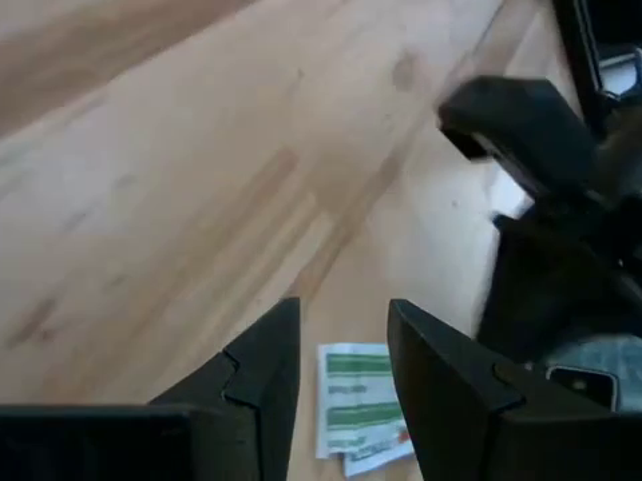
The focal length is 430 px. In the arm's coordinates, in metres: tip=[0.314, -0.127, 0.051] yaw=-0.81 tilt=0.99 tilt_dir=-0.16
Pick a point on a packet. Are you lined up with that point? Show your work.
Packet: at (360, 417)
Spot straight below the gripper: (222, 320)
Gap right in the image ≈ 0.067 m
Gap up in the image ≈ -0.039 m
Image right, in the arm's axes = (cos(yaw), sin(yaw)) = (cos(-0.81), sin(-0.81)) = (0.689, -0.724)
Image up, in the arm's axes = (-sin(yaw), cos(yaw)) = (0.724, 0.689)
Move = gap right · image right + gap up · image up = 0.067 · (0.689, -0.724) + (-0.039) · (0.724, 0.689) = (0.018, -0.075) m
New position = tip + move = (0.314, -0.127) + (0.018, -0.075) = (0.332, -0.202) m
Length of the move = √(0.018² + (-0.075)²) = 0.077 m
Lined up (within 0.02 m)? 0.077 ≥ 0.02, so no
